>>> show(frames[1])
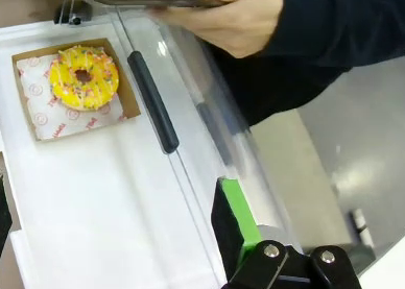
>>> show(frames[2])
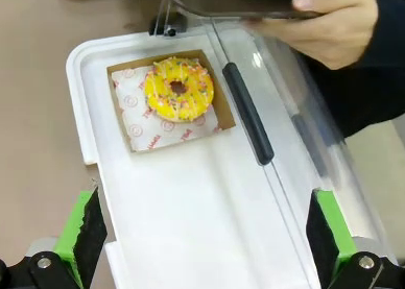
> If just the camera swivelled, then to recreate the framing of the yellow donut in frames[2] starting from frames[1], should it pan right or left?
Left
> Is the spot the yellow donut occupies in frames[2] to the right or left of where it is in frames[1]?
Right
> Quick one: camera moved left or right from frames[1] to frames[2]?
Left
